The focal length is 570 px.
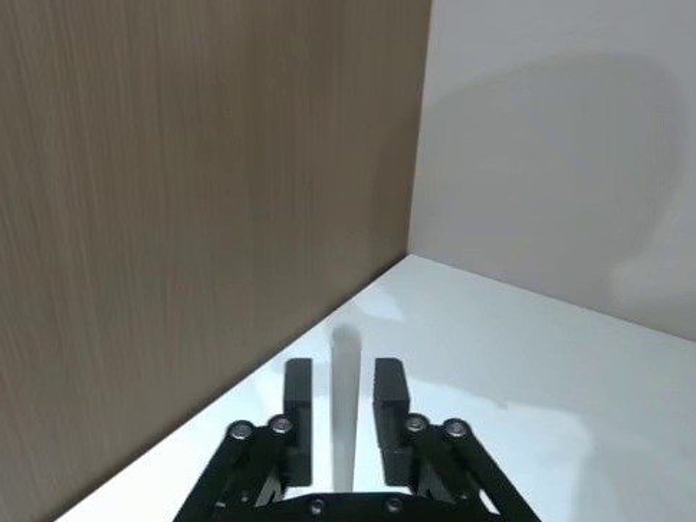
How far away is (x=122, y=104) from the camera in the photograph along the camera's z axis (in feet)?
1.027

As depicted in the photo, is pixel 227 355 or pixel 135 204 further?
pixel 227 355

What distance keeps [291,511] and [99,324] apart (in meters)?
0.270

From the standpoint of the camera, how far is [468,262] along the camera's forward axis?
70.1 cm

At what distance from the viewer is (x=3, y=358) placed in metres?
0.297

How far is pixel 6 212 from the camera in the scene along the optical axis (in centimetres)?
27.4

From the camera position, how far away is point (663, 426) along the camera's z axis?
48.5 cm

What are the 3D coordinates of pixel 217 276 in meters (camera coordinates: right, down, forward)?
(-0.101, 0.012, 0.435)

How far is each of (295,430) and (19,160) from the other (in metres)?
0.210

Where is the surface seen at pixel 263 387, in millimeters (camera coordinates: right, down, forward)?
(-75, 112, 499)

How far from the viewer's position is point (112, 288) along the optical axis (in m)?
0.348

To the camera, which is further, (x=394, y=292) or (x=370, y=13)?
(x=394, y=292)

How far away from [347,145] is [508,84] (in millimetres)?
186

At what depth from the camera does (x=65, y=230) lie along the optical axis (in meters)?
0.307

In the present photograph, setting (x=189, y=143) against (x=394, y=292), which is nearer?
(x=189, y=143)

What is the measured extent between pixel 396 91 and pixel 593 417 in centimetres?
36.0

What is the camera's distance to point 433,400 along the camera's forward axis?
494 mm
